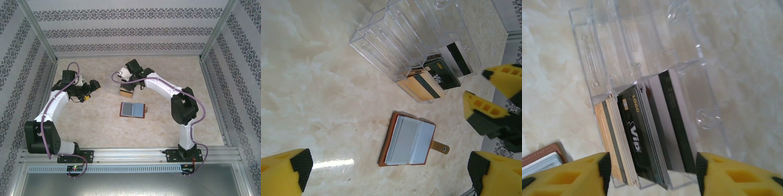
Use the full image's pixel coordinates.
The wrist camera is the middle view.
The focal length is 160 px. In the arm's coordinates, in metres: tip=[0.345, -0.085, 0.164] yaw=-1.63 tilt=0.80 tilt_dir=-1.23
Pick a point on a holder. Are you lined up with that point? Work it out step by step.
Holder: at (386, 140)
Spot straight below the gripper: (308, 110)
Offset right in the image ≈ 0.128 m
Offset up in the image ≈ -0.077 m
Image right, in the arm's axes = (cos(yaw), sin(yaw)) = (cos(-1.63), sin(-1.63)) = (-0.059, -0.998)
Image up, in the arm's axes = (-sin(yaw), cos(yaw)) = (0.998, -0.059)
Move = offset right × image right + offset up × image up = 0.128 × (-0.059, -0.998) + (-0.077) × (0.998, -0.059) = (-0.084, -0.123) m
New position = tip + move = (0.345, -0.085) + (-0.084, -0.123) = (0.261, -0.208) m
Distance to move = √((-0.084)² + (-0.123)²) = 0.149 m
Lined up (within 0.02 m)? 0.149 ≥ 0.02, so no
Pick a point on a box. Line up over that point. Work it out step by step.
Box: at (395, 37)
Spot straight below the gripper: (308, 110)
Offset right in the image ≈ 0.148 m
Offset up in the image ≈ 0.108 m
Image right, in the arm's axes = (cos(yaw), sin(yaw)) = (cos(-1.63), sin(-1.63)) = (-0.059, -0.998)
Image up, in the arm's axes = (-sin(yaw), cos(yaw)) = (0.998, -0.059)
Move = offset right × image right + offset up × image up = 0.148 × (-0.059, -0.998) + 0.108 × (0.998, -0.059) = (0.099, -0.154) m
New position = tip + move = (0.345, -0.085) + (0.099, -0.154) = (0.444, -0.239) m
Distance to move = √(0.099² + (-0.154)²) = 0.183 m
Lined up already (within 0.02 m)? 0.183 ≥ 0.02, so no
